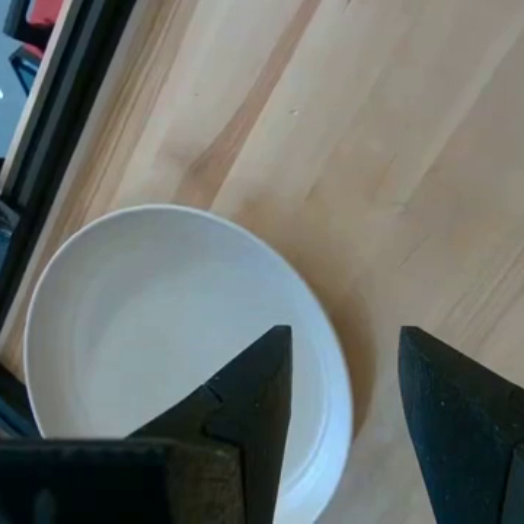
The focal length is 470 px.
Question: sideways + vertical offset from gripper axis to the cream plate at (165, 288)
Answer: 95 mm left, then 52 mm down.

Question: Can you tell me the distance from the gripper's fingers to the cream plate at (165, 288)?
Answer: Approx. 192 mm.

